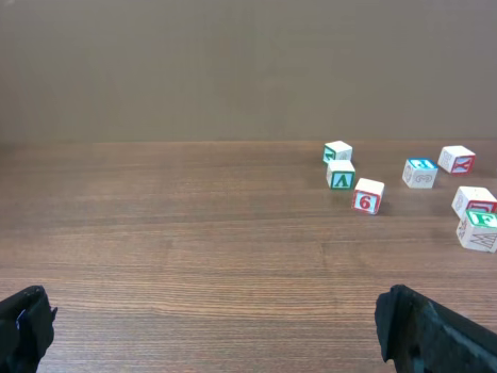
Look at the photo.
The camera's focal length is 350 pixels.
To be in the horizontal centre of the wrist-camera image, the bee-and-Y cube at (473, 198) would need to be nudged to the left.
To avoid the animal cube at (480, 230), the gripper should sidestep left.
